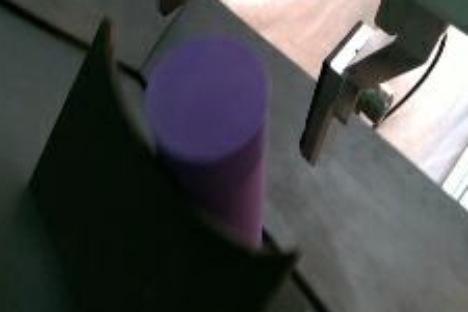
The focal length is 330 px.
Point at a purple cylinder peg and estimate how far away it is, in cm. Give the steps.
Position in the image: (209, 100)
Edge pixels: (154, 136), (264, 142)
Size in pixels = √((264 - 154)² + (142 - 136)²) = 110 px
Physical size ≈ 4.2 cm
Distance = focal length × physical size / size in pixels = 330 × 4.2 / 110 = 12.6 cm
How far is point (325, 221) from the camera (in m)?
0.34
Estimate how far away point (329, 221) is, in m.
0.34
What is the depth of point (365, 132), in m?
0.41
